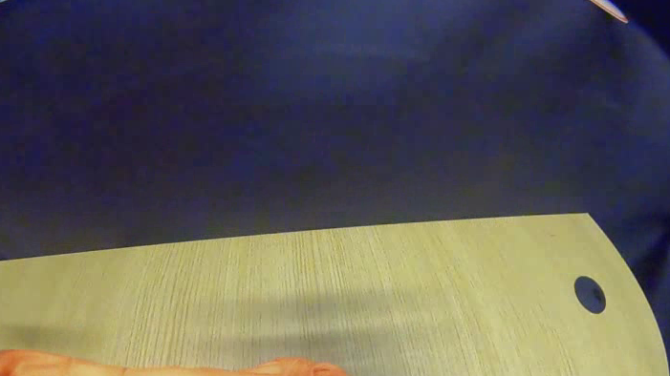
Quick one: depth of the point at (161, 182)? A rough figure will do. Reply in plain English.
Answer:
The point at (161, 182) sits about 0.26 m away.
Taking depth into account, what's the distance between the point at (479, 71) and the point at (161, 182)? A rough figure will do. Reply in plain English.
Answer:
Roughly 0.32 m.
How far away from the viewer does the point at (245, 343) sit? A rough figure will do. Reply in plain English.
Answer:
Somewhere near 0.20 m.
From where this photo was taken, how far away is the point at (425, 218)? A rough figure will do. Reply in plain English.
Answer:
About 0.34 m from the camera.
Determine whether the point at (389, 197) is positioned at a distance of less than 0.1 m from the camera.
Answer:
No.
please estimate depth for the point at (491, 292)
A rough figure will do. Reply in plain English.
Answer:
The camera is 0.25 m from the point at (491, 292).
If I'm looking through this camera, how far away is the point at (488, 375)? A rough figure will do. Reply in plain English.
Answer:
0.18 m, roughly.
